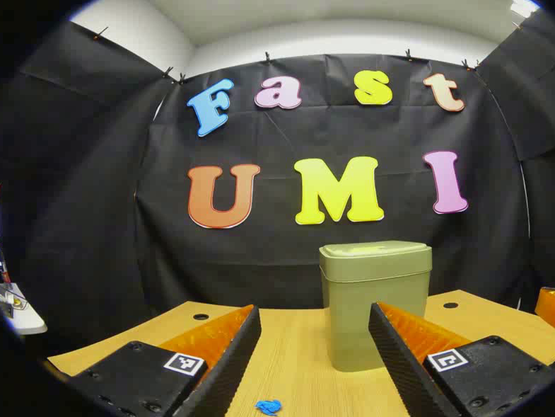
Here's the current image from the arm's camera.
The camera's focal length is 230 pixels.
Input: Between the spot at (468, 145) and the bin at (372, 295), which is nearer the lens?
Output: the bin at (372, 295)
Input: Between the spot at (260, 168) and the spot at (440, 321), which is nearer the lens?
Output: the spot at (440, 321)
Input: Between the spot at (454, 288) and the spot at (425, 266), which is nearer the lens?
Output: the spot at (425, 266)
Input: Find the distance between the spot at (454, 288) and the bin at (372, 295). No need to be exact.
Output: 678 mm
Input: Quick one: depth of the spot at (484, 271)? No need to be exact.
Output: 587 mm
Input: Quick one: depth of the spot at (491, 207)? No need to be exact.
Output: 612 mm
